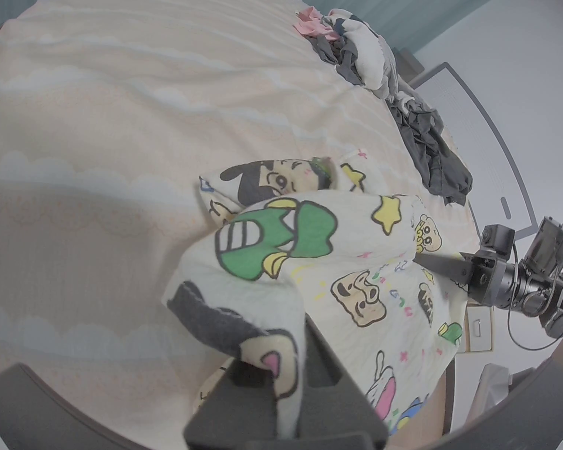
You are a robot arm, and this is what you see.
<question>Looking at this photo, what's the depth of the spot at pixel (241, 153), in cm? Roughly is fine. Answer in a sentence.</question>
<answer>It's roughly 13cm from the lens.</answer>
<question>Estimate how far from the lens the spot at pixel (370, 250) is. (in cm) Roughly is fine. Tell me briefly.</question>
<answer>Maybe 9cm.</answer>
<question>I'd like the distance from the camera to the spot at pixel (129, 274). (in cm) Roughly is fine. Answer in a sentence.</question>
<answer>The spot at pixel (129, 274) sits about 7cm away.</answer>
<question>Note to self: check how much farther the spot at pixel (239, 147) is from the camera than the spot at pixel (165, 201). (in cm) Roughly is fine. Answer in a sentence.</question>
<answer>The spot at pixel (239, 147) is farther by 4cm.</answer>
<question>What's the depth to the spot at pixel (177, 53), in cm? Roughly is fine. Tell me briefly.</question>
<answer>Approximately 12cm.</answer>
